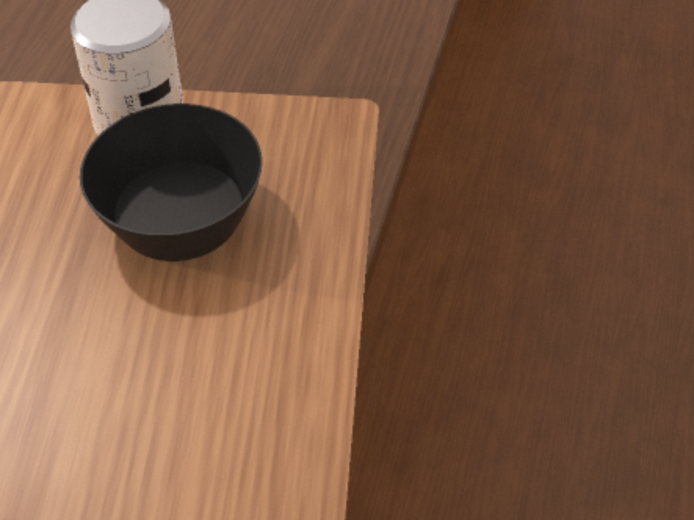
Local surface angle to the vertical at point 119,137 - 18°
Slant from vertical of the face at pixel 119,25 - 90°
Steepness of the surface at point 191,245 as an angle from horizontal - 70°
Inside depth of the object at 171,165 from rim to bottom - 46 millimetres
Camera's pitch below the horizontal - 51°
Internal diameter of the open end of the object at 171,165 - 128 millimetres
